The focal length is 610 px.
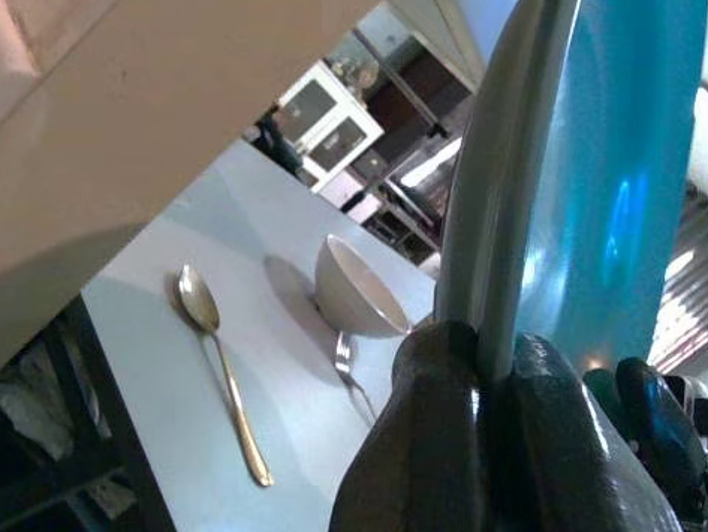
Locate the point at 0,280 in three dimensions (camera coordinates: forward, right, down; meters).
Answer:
(0.351, -0.197, 0.008)

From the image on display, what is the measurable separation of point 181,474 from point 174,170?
18.0cm

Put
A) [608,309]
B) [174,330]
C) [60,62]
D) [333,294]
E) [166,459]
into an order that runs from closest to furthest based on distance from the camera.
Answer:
[608,309]
[60,62]
[166,459]
[174,330]
[333,294]

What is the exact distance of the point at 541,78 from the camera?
0.084 m

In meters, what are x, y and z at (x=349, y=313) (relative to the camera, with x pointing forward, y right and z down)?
(0.740, -0.005, 0.058)

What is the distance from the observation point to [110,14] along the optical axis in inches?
10.23

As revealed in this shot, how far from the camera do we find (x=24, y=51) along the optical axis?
255 millimetres

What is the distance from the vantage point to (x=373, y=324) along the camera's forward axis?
745 millimetres

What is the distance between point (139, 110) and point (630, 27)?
0.233 metres

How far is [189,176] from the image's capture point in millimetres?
367

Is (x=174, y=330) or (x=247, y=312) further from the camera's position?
(x=247, y=312)

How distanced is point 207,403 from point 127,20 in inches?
10.51

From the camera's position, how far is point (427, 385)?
0.239 ft

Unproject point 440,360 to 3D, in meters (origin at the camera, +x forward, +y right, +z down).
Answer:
(0.078, 0.011, 0.012)

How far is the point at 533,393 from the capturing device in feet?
0.236

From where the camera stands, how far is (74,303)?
0.400 metres

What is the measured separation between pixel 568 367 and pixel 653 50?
0.482 feet

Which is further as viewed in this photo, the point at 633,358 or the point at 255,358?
the point at 255,358

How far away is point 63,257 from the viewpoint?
365 mm

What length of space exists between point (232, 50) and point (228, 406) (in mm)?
260

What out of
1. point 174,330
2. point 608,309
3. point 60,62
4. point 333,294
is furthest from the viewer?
point 333,294

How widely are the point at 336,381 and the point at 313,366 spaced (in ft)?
0.120

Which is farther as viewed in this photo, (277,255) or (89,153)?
(277,255)
